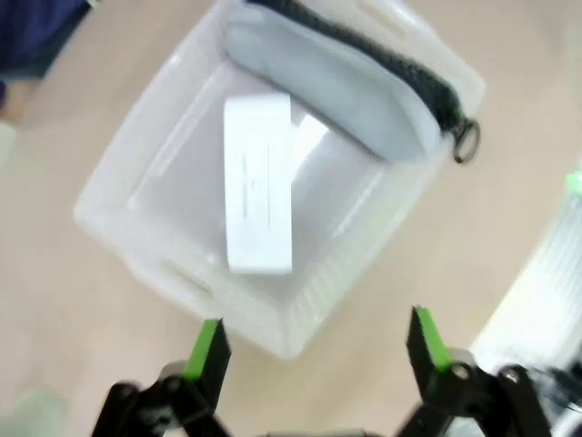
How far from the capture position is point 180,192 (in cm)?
29.9

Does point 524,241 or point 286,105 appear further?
point 524,241

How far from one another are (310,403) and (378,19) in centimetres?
39.5

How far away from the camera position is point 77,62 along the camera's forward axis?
0.889 ft

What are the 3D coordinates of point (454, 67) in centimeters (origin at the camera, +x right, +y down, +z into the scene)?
(13.7, -13.0, 23.2)

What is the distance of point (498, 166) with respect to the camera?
0.320 metres

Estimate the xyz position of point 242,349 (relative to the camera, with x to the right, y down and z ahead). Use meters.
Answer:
(-0.051, 0.130, 0.324)

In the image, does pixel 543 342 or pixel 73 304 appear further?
pixel 543 342

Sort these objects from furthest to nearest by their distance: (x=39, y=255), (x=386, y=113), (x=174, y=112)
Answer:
(x=39, y=255) > (x=174, y=112) > (x=386, y=113)

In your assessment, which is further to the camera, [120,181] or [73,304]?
[73,304]

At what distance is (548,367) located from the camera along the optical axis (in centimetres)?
53.1

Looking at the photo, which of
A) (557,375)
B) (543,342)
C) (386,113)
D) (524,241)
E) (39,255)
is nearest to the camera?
(386,113)

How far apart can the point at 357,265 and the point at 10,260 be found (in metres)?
0.388

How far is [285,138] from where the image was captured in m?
0.299

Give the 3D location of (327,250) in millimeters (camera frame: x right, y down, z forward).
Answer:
(35, 26, 315)

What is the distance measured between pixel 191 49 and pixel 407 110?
165 mm

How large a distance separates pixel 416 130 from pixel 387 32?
0.331 ft

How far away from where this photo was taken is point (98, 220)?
0.761ft

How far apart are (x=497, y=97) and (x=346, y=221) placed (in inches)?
9.23

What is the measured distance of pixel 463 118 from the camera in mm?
223

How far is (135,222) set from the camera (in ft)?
0.897

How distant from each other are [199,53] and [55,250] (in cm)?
25.4

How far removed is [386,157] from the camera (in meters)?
0.286
